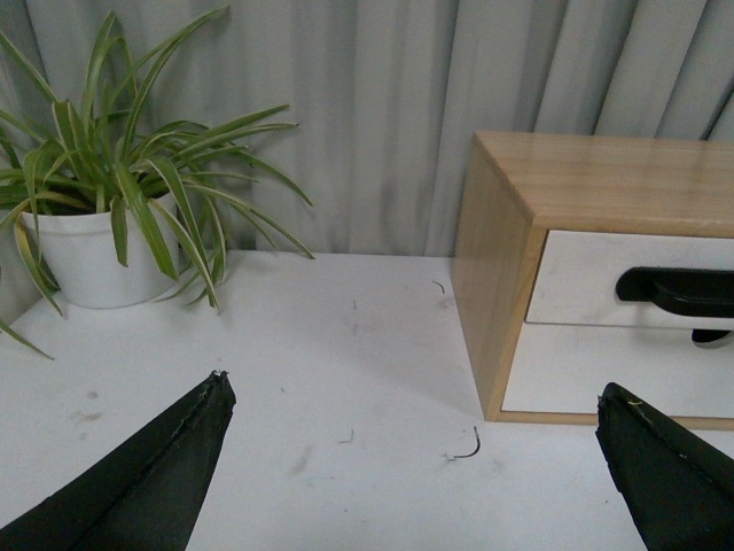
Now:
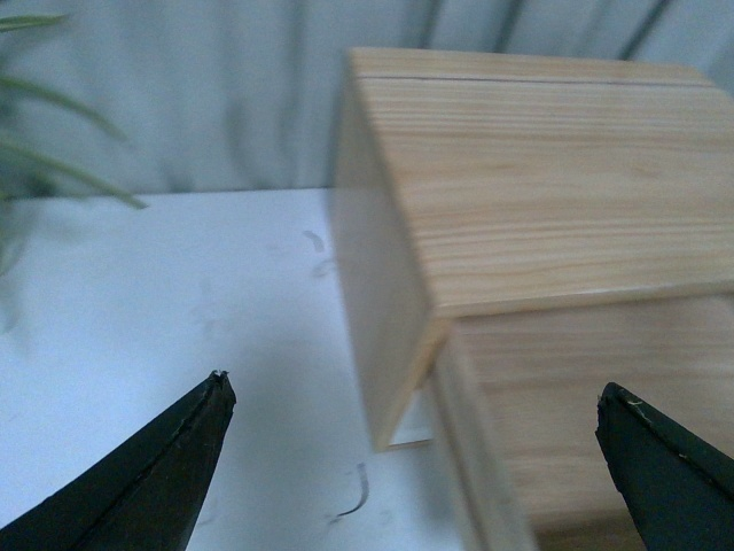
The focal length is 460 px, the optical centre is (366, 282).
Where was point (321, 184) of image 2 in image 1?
[446, 253]
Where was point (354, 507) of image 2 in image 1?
[469, 454]
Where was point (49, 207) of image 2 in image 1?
[250, 254]
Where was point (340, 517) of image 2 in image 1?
[456, 458]
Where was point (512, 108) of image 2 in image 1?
[594, 156]
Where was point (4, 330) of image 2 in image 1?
[216, 314]
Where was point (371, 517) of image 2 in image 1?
[483, 462]
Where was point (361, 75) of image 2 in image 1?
[482, 139]
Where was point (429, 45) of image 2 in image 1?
[533, 131]
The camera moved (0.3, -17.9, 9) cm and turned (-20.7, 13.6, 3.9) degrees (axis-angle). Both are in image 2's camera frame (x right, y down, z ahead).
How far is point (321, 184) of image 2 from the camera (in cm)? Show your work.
In image 1: (446, 253)
Lens distortion: small
Corrected for the turn = (446, 253) rotated by (20.7, -13.6, -3.9) degrees = (329, 73)
Parallax in y = 73 - 184 = -111 px
Pixels from centre = 73 - 282 = -209 px
Depth = (focal length × move down - pixels from centre × move ahead) / parallax = (460 × (-17.9) - (-209) × 9) / (-111) = (-8234 - (-1881)) / (-111) = -6353 / (-111) = 57.2 cm
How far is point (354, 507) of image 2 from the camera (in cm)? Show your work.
In image 1: (469, 454)
Lens distortion: small
Corrected for the turn = (469, 454) rotated by (20.7, -13.6, -3.9) degrees = (359, 275)
Parallax in y = 275 - 507 = -232 px
Pixels from centre = 275 - 282 = -7 px
Depth = (focal length × move down - pixels from centre × move ahead) / parallax = (460 × (-17.9) - (-7) × 9) / (-232) = (-8234 - (-63)) / (-232) = -8171 / (-232) = 35.2 cm
